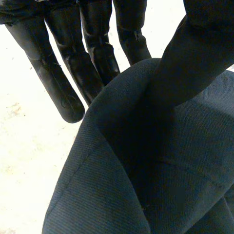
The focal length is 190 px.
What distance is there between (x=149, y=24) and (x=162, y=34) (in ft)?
0.23

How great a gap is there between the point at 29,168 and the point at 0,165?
0.09 m

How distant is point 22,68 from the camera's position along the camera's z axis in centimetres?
63.9

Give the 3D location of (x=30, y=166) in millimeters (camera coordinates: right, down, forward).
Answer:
(-299, 172, 669)

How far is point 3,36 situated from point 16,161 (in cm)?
40.9

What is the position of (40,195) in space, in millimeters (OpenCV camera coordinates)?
(-272, 280, 686)

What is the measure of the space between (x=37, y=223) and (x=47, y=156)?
0.813 ft

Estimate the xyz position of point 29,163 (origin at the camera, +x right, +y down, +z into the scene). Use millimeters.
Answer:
(-302, 161, 667)

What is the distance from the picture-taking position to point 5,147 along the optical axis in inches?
25.18

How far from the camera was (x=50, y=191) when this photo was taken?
0.69 metres

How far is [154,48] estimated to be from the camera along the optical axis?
0.80 meters

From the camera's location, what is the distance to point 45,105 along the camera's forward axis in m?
0.67

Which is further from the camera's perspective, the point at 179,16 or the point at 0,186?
the point at 179,16

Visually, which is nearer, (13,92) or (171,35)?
(13,92)

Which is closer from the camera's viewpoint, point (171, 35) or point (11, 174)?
point (11, 174)

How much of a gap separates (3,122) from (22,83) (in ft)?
0.46

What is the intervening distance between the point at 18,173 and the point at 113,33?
61.0 cm

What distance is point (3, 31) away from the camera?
2.014 ft

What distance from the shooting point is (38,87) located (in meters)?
0.66

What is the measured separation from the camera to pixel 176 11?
814 millimetres

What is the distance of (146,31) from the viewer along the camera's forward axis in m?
0.78
